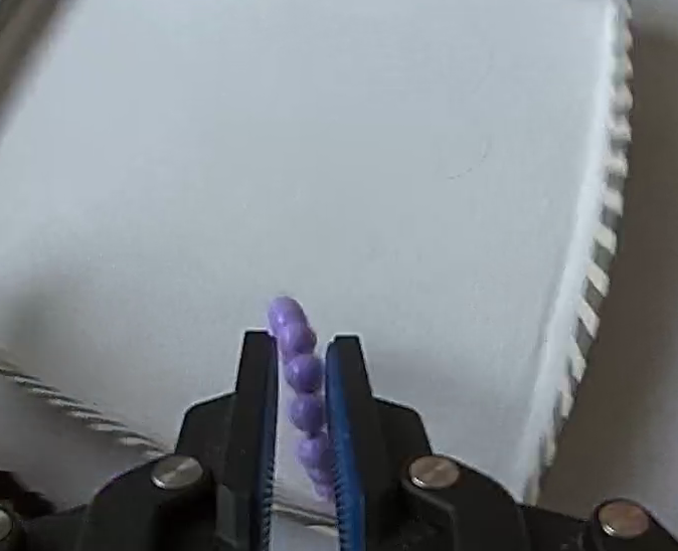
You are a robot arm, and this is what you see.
> Which is the more faraway one, pixel column 654, row 314 or pixel column 82, row 43? Answer in JSON.
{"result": "pixel column 82, row 43"}
> For this image, is the camera closer to pixel column 294, row 546 or not, when compared with pixel column 416, row 176? Answer in JSON.
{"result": true}
> Can you tell me which is farther away, pixel column 643, row 211 or pixel column 243, row 199? Answer in JSON.
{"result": "pixel column 243, row 199"}
> At what distance from the camera does pixel column 464, row 297 appear (inches)? No need to be exact. Answer in JSON.
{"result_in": 8}
